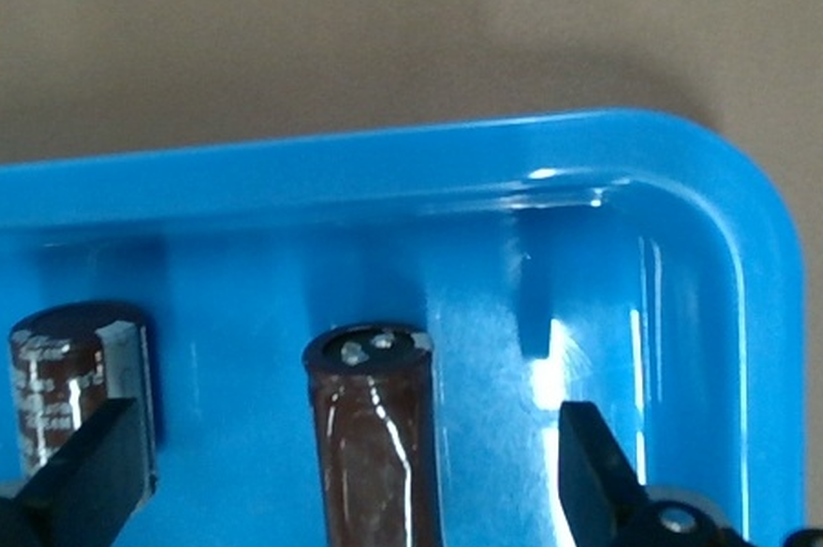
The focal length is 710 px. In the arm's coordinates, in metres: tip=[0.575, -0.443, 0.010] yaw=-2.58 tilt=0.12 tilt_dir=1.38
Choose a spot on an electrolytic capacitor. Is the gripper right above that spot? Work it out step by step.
Electrolytic capacitor: pixel (384, 465)
Spot straight below the gripper: (350, 439)
Error right in the image ≈ 0.010 m
Error up in the image ≈ 0.002 m
Image right, in the arm's axes = (cos(yaw), sin(yaw)) = (cos(-2.58), sin(-2.58)) = (-0.846, -0.533)
Image up, in the arm's axes = (-sin(yaw), cos(yaw)) = (0.533, -0.846)
Move = error right · image right + error up · image up = 0.010 · (-0.846, -0.533) + 0.002 · (0.533, -0.846) = (-0.007, -0.007) m
Target = tip + move = (0.575, -0.443) + (-0.007, -0.007) = (0.568, -0.450) m
Distance to move = √((-0.007)² + (-0.007)²) = 0.010 m
Lined up (within 0.02 m)? 0.010 < 0.02, so yes
